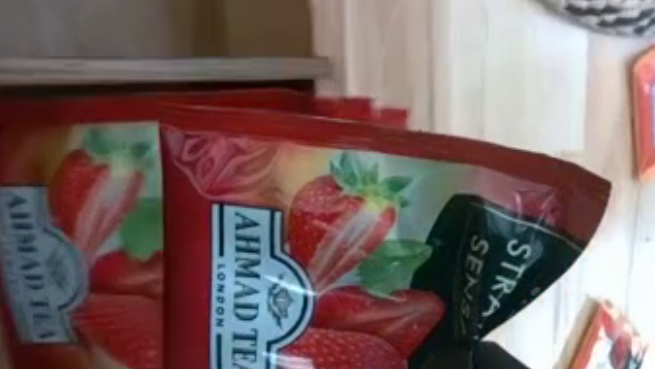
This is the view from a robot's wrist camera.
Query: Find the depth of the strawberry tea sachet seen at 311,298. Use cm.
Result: Somewhere near 11.3 centimeters.
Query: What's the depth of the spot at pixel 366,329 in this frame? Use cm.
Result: That's 11.2 centimeters.
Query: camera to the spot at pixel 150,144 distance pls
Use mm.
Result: Around 121 millimeters.
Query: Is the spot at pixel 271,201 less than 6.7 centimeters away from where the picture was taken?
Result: No
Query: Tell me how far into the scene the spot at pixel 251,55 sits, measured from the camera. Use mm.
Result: Roughly 153 millimeters from the viewpoint.
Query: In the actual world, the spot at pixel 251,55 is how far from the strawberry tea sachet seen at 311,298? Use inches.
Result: About 2.6 inches.
